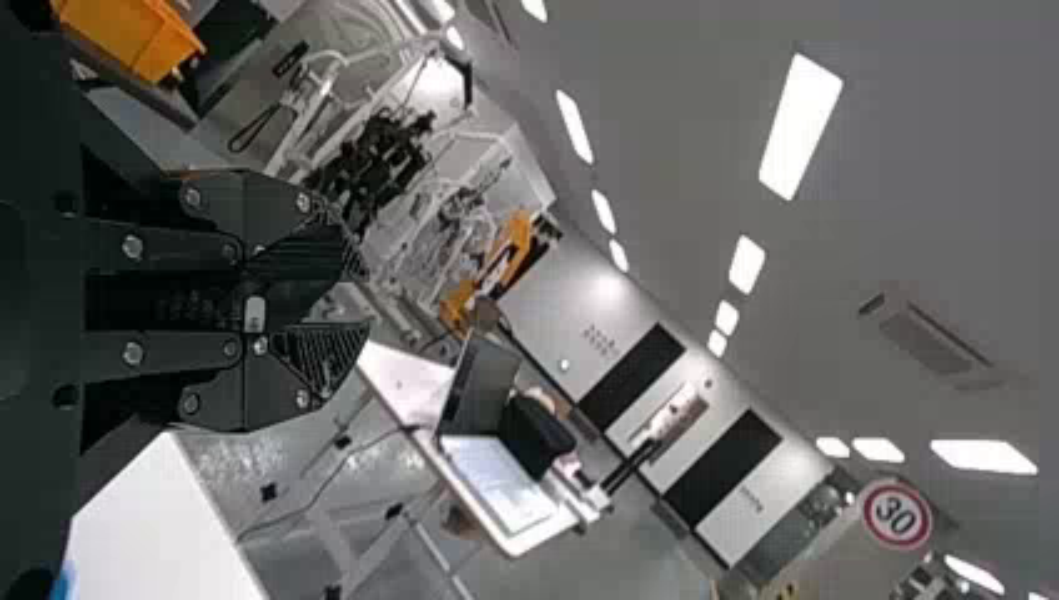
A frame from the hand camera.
For my lab report, what is the width of the round white sign located at (x=897, y=518)?
[A] 0.14 meters
[B] 0.25 meters
[C] 0.08 meters
[D] 0.45 meters
-> D
